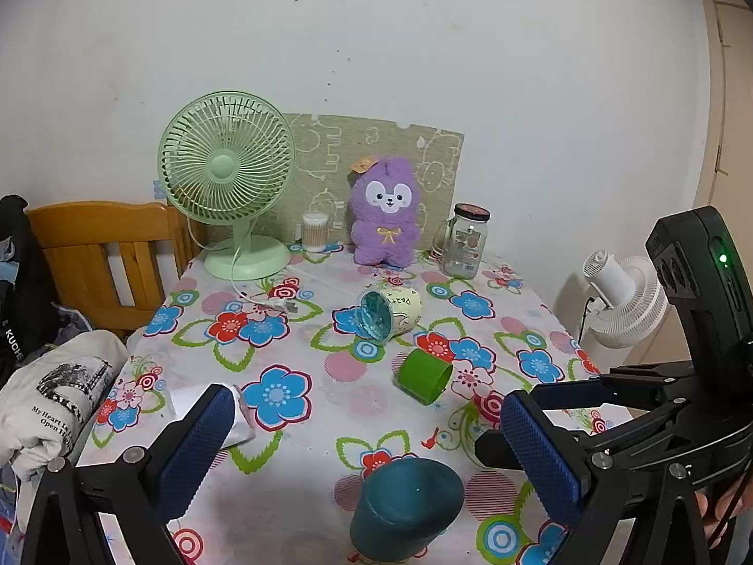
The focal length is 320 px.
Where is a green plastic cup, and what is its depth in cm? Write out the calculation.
Pixel: (424, 374)
Opposite edges: (411, 395), (436, 357)
Apparent span = √((436 − 411)² + (395 − 357)²) = 45 px
Physical span ≈ 5.1 cm
Depth = focal length × physical span ÷ apparent span = 320 × 5.1 ÷ 45 = 36.3 cm
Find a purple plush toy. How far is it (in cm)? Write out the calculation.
Pixel: (384, 195)
Opposite edges: (353, 212), (415, 212)
Apparent span = 415 − 353 = 62 px
Physical span ≈ 12.3 cm
Depth = focal length × physical span ÷ apparent span = 320 × 12.3 ÷ 62 = 63.5 cm
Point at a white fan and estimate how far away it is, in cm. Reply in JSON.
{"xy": [630, 290], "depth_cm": 65.1}
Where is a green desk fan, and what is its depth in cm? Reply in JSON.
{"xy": [227, 151], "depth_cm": 39.3}
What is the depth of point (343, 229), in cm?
70.7
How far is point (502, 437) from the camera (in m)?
0.124
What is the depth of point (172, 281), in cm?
70.3
